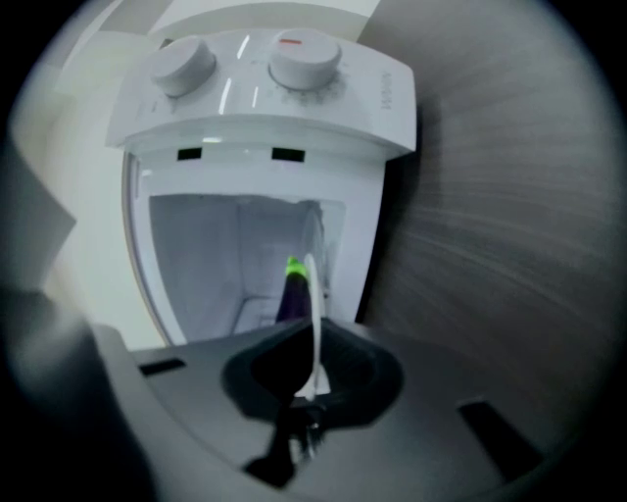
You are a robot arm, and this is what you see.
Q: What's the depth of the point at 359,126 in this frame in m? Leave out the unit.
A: 0.070
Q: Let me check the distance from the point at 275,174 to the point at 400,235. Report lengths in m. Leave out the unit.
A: 0.110
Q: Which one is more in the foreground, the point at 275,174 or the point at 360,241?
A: point at 275,174
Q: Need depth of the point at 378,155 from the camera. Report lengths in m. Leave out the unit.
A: 0.099
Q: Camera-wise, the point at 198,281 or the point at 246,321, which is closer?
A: point at 198,281
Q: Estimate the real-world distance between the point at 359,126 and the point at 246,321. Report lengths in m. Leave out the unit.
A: 0.401
